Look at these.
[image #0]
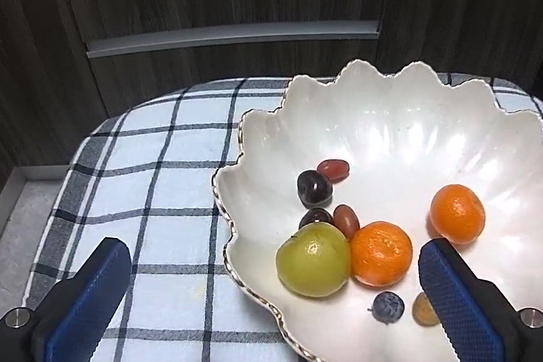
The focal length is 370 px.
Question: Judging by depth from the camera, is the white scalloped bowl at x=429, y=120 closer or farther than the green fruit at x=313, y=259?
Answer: farther

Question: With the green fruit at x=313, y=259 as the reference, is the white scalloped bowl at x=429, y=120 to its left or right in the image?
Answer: right

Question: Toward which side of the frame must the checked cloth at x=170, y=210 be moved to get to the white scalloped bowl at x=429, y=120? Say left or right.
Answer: right

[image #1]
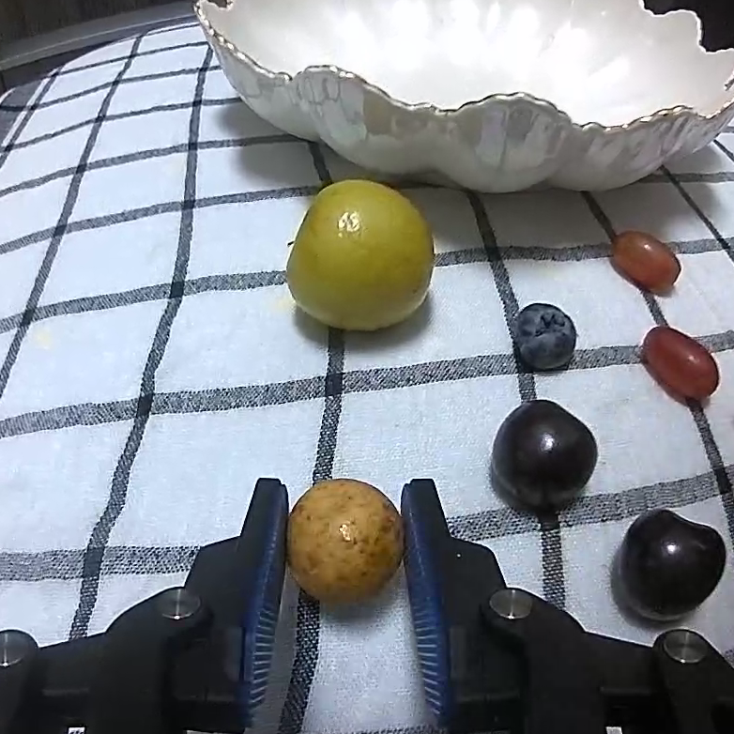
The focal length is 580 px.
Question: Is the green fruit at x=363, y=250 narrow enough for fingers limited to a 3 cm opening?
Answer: no

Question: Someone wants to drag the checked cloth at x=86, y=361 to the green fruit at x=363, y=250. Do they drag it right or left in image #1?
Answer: right

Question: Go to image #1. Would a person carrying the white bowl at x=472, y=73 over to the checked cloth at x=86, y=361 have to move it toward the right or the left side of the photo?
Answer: left

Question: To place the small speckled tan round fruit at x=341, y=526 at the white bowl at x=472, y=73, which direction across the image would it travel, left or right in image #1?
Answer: right

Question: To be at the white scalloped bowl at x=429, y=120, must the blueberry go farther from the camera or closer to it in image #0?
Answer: farther

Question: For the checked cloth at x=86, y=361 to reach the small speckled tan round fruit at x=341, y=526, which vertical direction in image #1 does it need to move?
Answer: down

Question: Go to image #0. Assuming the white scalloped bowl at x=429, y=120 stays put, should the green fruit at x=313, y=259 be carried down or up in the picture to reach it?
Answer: up

